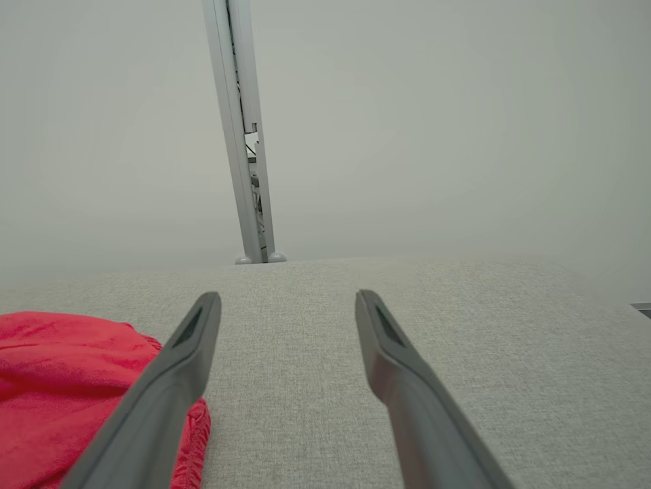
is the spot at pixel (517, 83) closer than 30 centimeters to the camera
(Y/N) N
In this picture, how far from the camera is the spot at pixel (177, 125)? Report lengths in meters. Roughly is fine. 0.60 meters
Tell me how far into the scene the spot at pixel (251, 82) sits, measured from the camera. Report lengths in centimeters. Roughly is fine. 60 centimeters
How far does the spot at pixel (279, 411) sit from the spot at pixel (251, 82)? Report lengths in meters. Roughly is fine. 0.56 meters
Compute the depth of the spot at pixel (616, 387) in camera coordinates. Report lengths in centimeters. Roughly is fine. 24 centimeters
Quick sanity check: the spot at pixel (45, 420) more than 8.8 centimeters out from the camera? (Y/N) Y
